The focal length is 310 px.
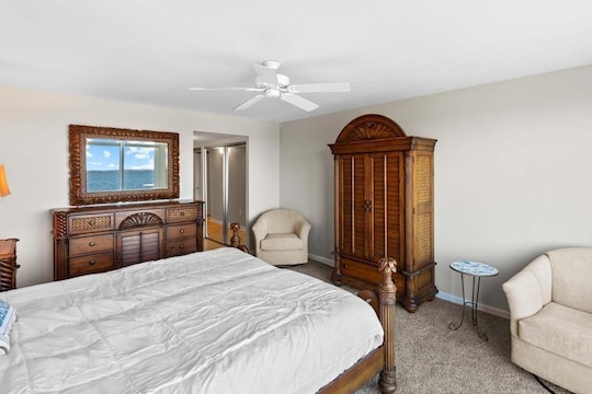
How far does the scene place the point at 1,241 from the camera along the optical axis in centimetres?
321

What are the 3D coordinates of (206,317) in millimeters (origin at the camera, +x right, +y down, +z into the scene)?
(-498, 679, 1817)

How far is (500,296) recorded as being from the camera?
3181 mm

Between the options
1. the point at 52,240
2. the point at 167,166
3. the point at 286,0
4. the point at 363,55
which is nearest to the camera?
the point at 286,0

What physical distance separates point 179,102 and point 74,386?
3474mm

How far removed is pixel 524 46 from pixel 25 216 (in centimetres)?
505

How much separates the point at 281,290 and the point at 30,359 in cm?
129

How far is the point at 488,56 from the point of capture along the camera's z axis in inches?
94.2

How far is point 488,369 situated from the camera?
237 cm

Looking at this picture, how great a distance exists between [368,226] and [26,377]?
3081 mm

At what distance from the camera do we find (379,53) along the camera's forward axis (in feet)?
7.66

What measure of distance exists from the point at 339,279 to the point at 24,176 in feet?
12.4

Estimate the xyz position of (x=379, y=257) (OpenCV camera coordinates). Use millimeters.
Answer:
(975, 697, 3596)

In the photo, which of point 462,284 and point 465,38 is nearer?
point 465,38

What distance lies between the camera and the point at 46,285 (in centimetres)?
226

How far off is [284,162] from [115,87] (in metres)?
2.89

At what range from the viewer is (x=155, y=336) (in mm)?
1647

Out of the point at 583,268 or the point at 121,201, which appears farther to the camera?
the point at 121,201

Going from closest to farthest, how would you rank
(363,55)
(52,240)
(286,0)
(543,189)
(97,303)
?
(286,0) → (97,303) → (363,55) → (543,189) → (52,240)

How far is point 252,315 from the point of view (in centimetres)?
182

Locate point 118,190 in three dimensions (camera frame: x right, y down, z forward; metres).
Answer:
(-2.27, -0.09, 4.15)

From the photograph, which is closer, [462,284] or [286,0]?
[286,0]

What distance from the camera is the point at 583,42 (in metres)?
2.11
